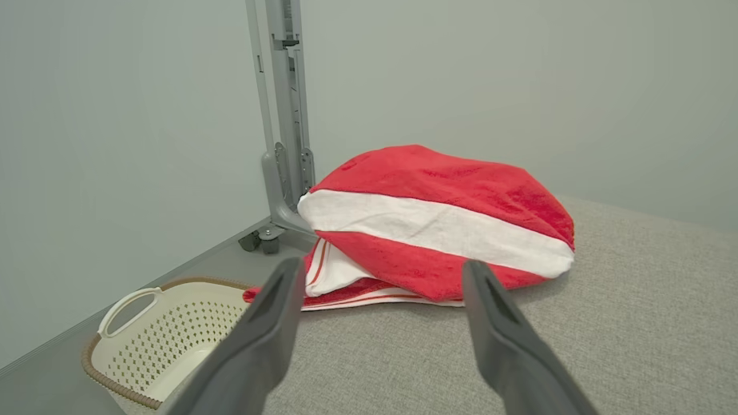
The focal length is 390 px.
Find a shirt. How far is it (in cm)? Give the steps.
Position in the image: (435, 214)
Edge pixels: (317, 229), (572, 218)
Apparent size = √((572 - 317)² + (229 - 218)²) = 255 px
True size ≈ 21.4 cm
Distance = focal length × true size / apparent size = 390 × 21.4 / 255 = 32.7 cm
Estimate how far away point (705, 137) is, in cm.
61.4
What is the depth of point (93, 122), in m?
0.62
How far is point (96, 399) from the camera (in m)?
0.63
